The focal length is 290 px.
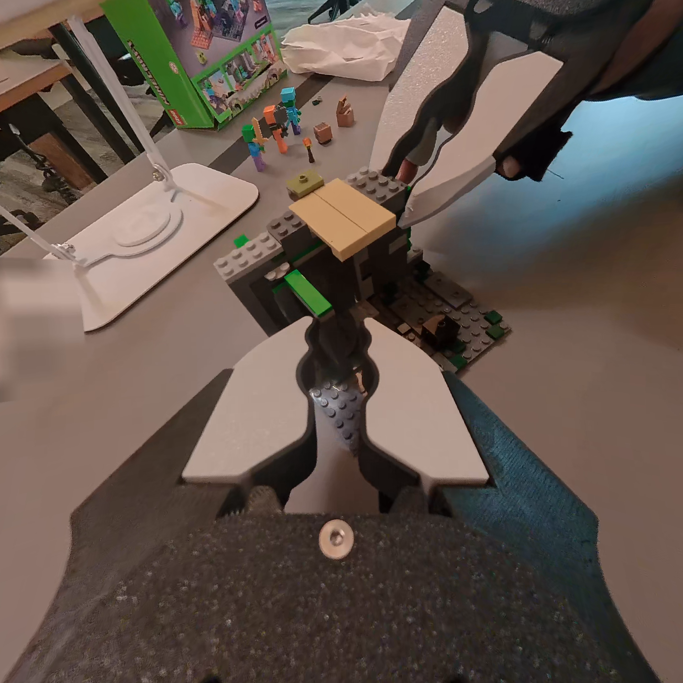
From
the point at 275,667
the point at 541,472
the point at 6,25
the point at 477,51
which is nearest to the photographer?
the point at 275,667

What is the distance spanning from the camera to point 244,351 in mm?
215

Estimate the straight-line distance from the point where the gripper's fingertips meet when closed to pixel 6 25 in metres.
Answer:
0.287

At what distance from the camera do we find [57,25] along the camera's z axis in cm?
88.7

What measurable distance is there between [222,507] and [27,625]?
205mm

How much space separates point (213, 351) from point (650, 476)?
266mm

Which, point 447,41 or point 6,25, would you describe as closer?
point 447,41

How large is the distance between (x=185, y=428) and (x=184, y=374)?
162mm

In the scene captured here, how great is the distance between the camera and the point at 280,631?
1.55 inches

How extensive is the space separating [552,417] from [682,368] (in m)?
0.077

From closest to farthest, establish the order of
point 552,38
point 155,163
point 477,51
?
point 552,38 < point 477,51 < point 155,163

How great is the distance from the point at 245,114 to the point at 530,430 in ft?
1.763

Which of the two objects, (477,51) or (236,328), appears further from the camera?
(236,328)

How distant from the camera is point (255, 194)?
12.28 inches

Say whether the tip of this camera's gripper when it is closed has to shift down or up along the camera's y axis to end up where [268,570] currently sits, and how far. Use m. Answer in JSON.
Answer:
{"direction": "down", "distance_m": 0.045}

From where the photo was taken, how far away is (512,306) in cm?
19.4

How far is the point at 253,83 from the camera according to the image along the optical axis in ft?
1.427

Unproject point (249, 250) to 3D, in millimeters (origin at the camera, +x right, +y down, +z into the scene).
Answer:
(-46, -45, 143)

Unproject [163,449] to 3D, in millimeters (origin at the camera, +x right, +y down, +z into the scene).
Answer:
(-42, 25, 67)

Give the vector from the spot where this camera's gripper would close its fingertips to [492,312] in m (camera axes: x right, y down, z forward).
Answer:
(0.101, -0.010, 0.045)

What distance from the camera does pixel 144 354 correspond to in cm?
23.0

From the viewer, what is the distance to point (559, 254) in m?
0.209

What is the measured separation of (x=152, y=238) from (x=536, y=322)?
35.2 centimetres

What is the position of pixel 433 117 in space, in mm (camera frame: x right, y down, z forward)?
(55, -133, 170)

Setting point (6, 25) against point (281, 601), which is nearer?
point (281, 601)

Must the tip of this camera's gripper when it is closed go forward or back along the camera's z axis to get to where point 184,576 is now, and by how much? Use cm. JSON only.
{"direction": "back", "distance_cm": 9.9}

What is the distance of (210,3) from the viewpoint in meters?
0.362
